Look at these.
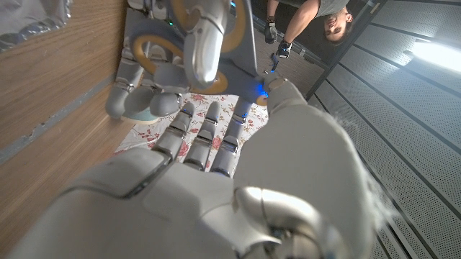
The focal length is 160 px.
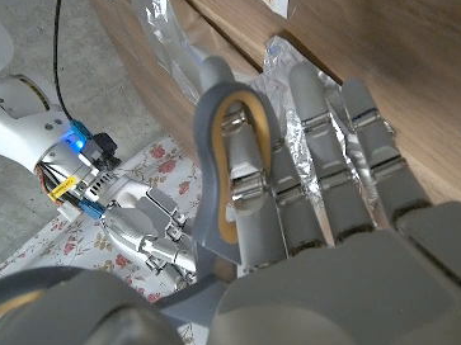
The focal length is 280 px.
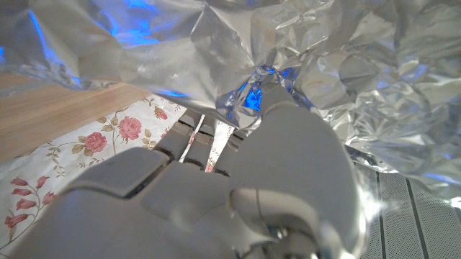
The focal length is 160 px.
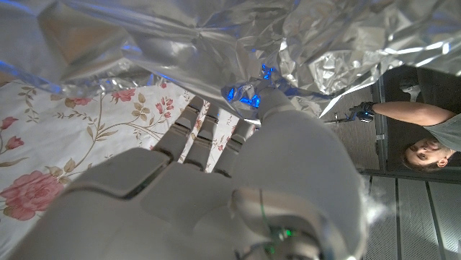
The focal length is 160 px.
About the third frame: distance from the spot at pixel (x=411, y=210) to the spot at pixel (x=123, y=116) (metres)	1.95
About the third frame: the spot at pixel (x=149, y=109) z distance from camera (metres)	0.53
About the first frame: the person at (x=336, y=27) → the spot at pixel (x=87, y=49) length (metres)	1.64
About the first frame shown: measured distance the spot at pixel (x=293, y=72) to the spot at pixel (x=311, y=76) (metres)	0.24
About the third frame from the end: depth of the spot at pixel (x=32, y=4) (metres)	0.79
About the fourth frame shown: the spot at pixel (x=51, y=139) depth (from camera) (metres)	0.35
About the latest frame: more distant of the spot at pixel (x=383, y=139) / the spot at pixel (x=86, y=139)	spot at pixel (x=383, y=139)
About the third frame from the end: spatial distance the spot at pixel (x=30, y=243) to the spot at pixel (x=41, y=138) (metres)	0.86
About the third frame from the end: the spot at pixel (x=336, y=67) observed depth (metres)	0.22
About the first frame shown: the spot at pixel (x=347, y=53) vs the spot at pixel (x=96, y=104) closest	spot at pixel (x=96, y=104)
